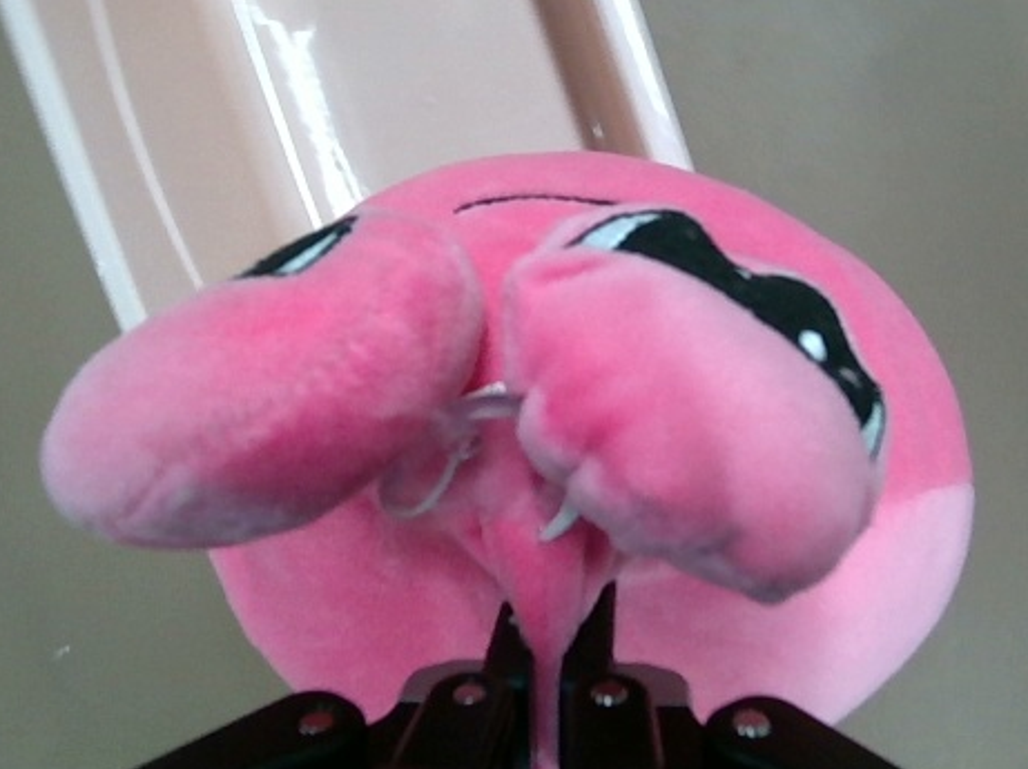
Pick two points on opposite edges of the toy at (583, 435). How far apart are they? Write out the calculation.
Physical size ≈ 17.1 cm
Opposite edges: (48, 430), (962, 439)
Size in the image = √((962 - 48)² + (439 - 430)²) = 914 px
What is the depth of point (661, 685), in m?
0.128
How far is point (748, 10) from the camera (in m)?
0.456
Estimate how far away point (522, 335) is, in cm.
14.0
